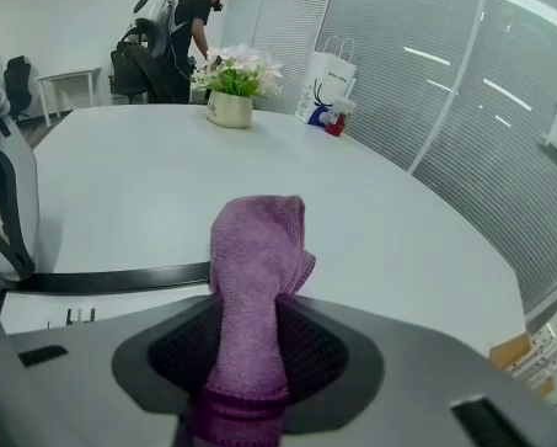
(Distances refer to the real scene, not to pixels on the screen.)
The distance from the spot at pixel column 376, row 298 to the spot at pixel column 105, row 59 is 3806mm.
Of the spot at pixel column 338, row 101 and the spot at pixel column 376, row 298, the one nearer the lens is the spot at pixel column 376, row 298.
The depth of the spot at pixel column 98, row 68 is 1428mm.
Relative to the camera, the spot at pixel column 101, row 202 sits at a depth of 138mm.
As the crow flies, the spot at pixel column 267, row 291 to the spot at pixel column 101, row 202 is 186mm.
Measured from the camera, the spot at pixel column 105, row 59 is 1404mm away.
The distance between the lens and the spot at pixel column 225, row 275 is 109mm.
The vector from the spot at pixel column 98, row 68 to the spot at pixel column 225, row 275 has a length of 3730mm.
